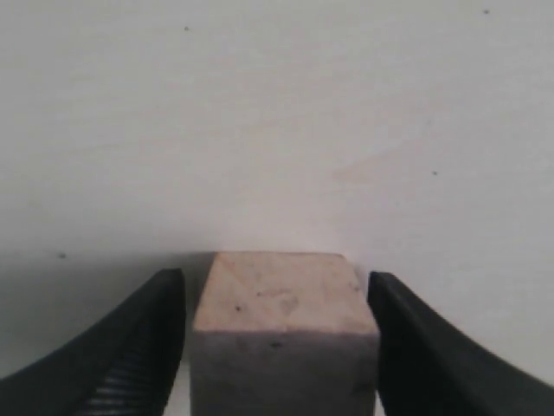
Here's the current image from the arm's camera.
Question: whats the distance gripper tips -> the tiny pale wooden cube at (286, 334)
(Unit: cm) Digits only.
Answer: 3.2

